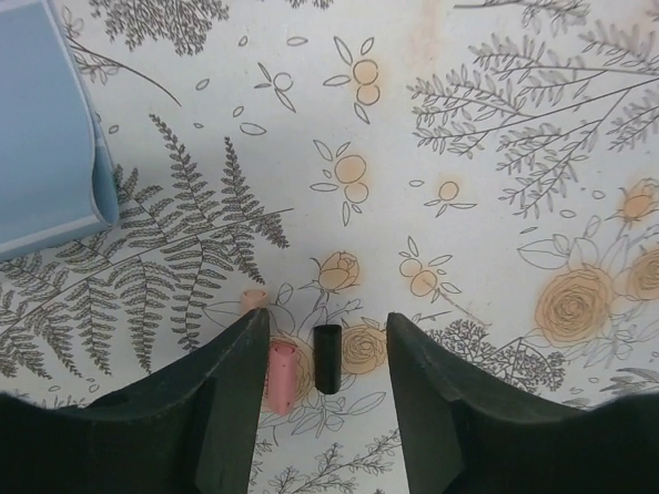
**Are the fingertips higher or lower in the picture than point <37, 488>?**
higher

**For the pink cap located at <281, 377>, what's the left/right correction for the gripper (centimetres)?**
left 2.1 cm

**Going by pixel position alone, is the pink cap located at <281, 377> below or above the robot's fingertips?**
below

